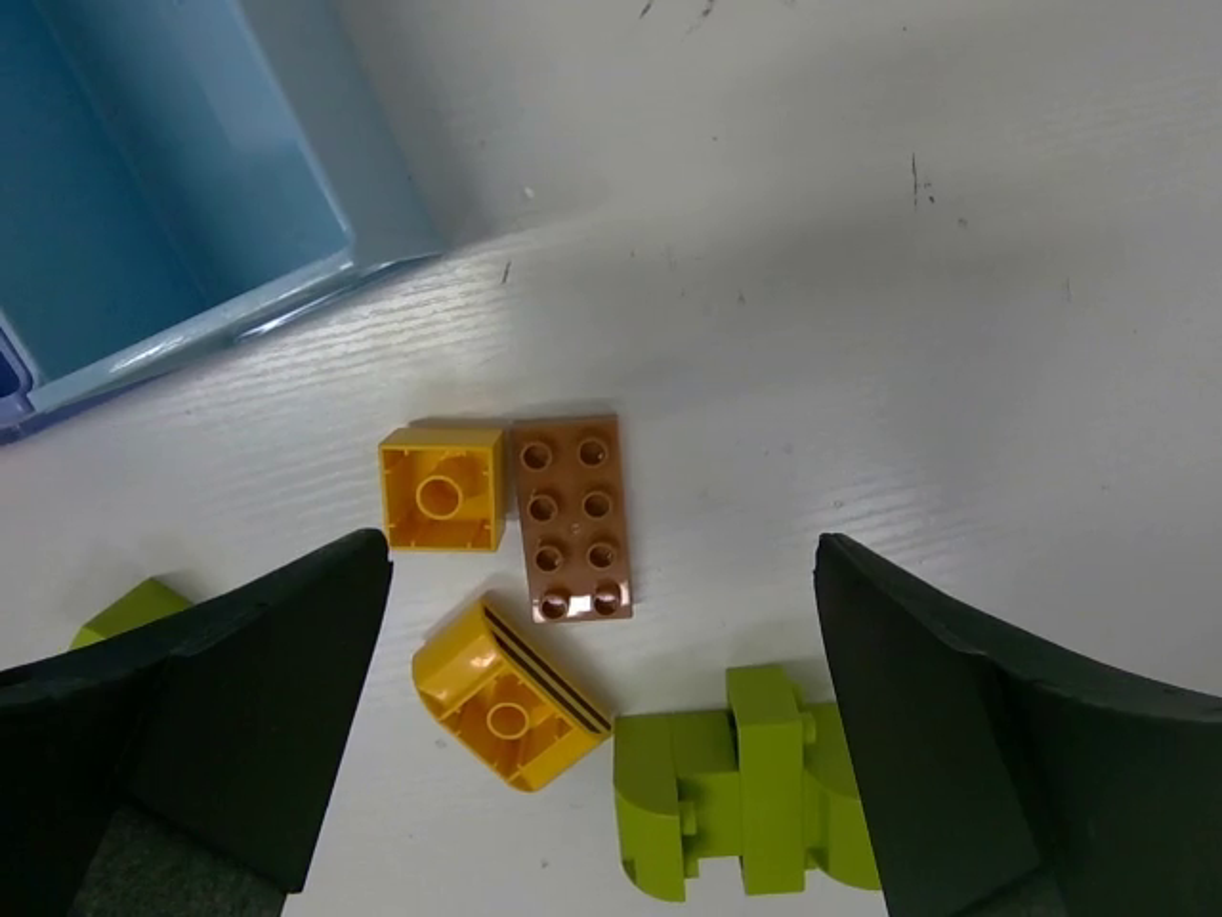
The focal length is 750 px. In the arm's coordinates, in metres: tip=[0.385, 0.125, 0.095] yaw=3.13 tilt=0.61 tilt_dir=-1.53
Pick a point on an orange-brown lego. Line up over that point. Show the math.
Orange-brown lego: at (566, 463)
Where the gripper would land: (618, 455)
Error right in the image ≈ -0.015 m
Error up in the image ≈ -0.002 m
Image right, in the arm's axes = (cos(yaw), sin(yaw)) = (cos(3.13), sin(3.13)) = (-1.000, 0.012)
Image up, in the arm's axes = (-sin(yaw), cos(yaw)) = (-0.012, -1.000)
Move = error right × image right + error up × image up = -0.015 × (-1.000, 0.012) + (-0.002) × (-0.012, -1.000) = (0.015, 0.002) m
Target = tip + move = (0.385, 0.125) + (0.015, 0.002) = (0.400, 0.127) m
Distance to move = √(0.015² + 0.002²) = 0.015 m
Lined up before moving (within 0.02 m)? 0.015 < 0.02, so yes
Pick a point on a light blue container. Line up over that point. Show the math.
Light blue container: at (205, 180)
Where the gripper would land: (618, 455)
Error right in the image ≈ -0.113 m
Error up in the image ≈ 0.077 m
Image right, in the arm's axes = (cos(yaw), sin(yaw)) = (cos(3.13), sin(3.13)) = (-1.000, 0.012)
Image up, in the arm's axes = (-sin(yaw), cos(yaw)) = (-0.012, -1.000)
Move = error right × image right + error up × image up = -0.113 × (-1.000, 0.012) + 0.077 × (-0.012, -1.000) = (0.112, -0.078) m
Target = tip + move = (0.385, 0.125) + (0.112, -0.078) = (0.497, 0.047) m
Distance to move = √(0.112² + (-0.078)²) = 0.136 m
Lined up before moving (within 0.02 m)? 0.136 ≥ 0.02, so no
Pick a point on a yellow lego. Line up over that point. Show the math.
Yellow lego: at (489, 688)
Where the gripper would land: (618, 455)
Error right in the image ≈ -0.039 m
Error up in the image ≈ -0.072 m
Image right, in the arm's axes = (cos(yaw), sin(yaw)) = (cos(3.13), sin(3.13)) = (-1.000, 0.012)
Image up, in the arm's axes = (-sin(yaw), cos(yaw)) = (-0.012, -1.000)
Move = error right × image right + error up × image up = -0.039 × (-1.000, 0.012) + (-0.072) × (-0.012, -1.000) = (0.040, 0.072) m
Target = tip + move = (0.385, 0.125) + (0.040, 0.072) = (0.425, 0.197) m
Distance to move = √(0.040² + 0.072²) = 0.082 m
Lined up before moving (within 0.02 m)? 0.082 ≥ 0.02, so no
